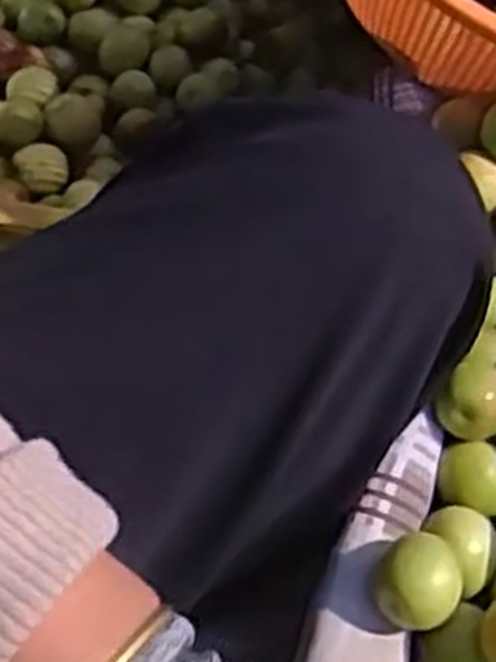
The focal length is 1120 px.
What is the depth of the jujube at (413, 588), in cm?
41.4
